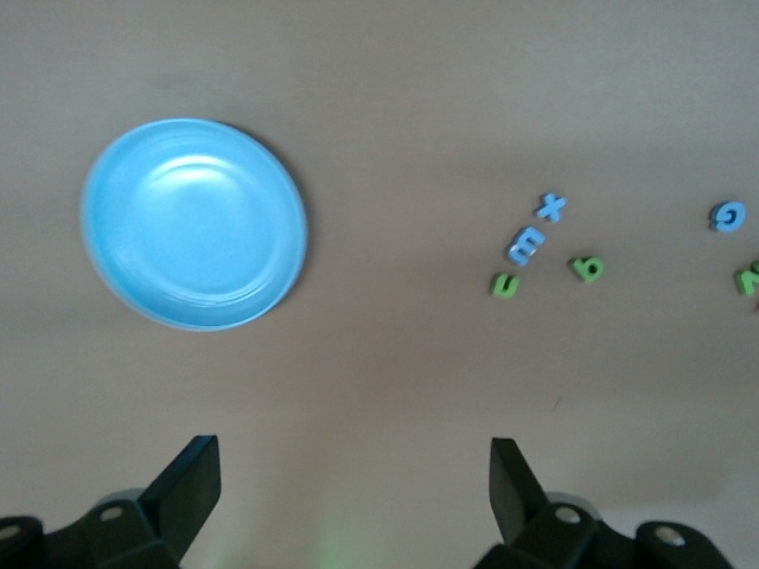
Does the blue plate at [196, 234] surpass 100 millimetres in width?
yes

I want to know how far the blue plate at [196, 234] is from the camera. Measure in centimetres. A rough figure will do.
44

